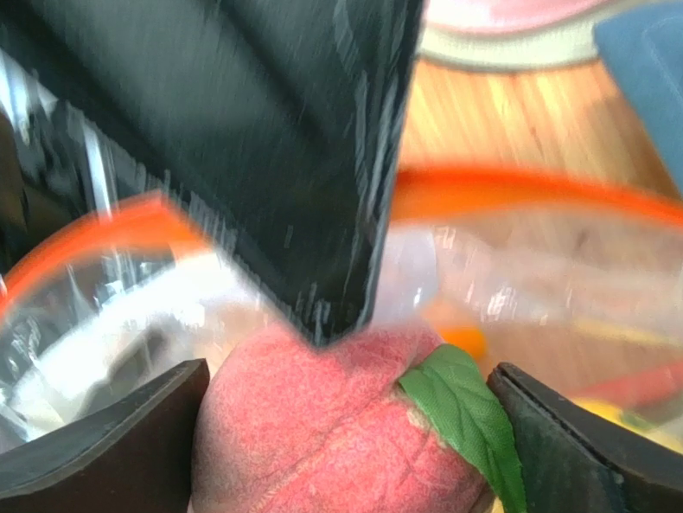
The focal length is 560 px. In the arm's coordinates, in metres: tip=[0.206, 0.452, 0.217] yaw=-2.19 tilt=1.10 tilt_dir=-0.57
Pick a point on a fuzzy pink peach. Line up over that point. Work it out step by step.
Fuzzy pink peach: pixel (336, 481)
Spot straight below the gripper: (341, 373)
Offset right in the image ~ 0.004 m
Offset up in the image ~ -0.025 m
Image right, in the arm's axes = (cos(yaw), sin(yaw)) = (cos(-2.19), sin(-2.19)) = (-0.580, -0.814)
Image up, in the arm's axes = (-sin(yaw), cos(yaw)) = (0.814, -0.580)
Move = offset right * image right + offset up * image up = 0.004 * (-0.580, -0.814) + (-0.025) * (0.814, -0.580) = (-0.023, 0.011) m
New position = tip + move = (0.206, 0.452) + (-0.023, 0.011) = (0.183, 0.463) m
Distance to move = sqrt((-0.023)**2 + 0.011**2) = 0.025 m
Lined up to begin with (within 0.02 m)? 0.025 >= 0.02, so no
